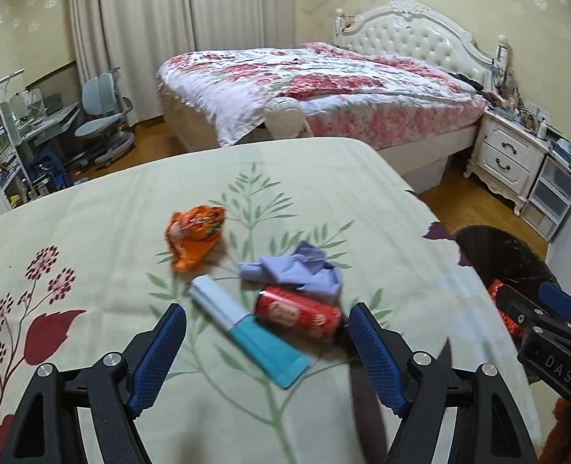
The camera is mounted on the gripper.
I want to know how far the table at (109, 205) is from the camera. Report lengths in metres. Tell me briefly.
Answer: The table at (109, 205) sits about 0.259 m away.
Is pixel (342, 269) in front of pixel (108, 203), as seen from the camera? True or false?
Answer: true
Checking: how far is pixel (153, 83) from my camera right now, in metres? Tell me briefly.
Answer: I'd estimate 2.079 m.
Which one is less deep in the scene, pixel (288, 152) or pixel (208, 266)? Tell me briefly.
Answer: Pixel (208, 266) is closest.
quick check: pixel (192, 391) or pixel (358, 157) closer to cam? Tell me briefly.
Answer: Pixel (192, 391) is the nearer one.
